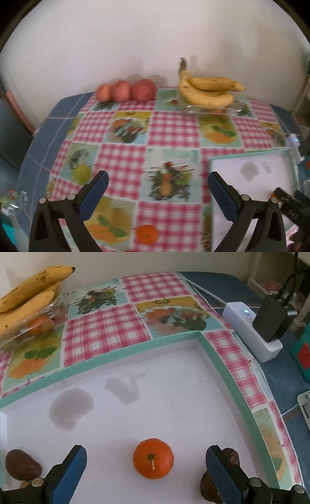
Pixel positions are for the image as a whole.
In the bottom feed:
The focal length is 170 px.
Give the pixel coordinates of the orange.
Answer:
[153, 458]

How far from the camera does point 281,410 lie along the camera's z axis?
179mm

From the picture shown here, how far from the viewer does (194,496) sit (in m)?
0.129

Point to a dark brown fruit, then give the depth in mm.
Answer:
[21, 465], 114 mm

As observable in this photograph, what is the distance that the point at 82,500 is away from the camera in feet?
0.401

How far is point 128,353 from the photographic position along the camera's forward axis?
7.26 inches

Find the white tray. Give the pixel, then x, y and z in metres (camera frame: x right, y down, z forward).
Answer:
(229,382), at (0.078, 0.003, 0.168)

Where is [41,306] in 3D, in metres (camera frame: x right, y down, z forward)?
(-0.175, -0.122, 0.213)

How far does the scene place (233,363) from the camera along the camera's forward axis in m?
0.207

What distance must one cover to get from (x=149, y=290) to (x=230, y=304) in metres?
0.154

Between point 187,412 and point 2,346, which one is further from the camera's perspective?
point 2,346

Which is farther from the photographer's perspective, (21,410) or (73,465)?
(21,410)

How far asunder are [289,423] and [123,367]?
0.227 m

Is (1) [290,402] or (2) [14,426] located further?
(1) [290,402]

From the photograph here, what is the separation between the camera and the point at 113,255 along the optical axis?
29.7 centimetres

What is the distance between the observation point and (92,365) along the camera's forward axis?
0.581 feet

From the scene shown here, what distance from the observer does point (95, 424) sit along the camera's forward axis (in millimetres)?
163

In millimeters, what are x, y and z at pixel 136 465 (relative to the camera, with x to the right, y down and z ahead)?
(-14, 72, 127)

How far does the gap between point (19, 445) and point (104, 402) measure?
0.405 feet

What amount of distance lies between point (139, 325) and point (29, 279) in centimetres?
21.1
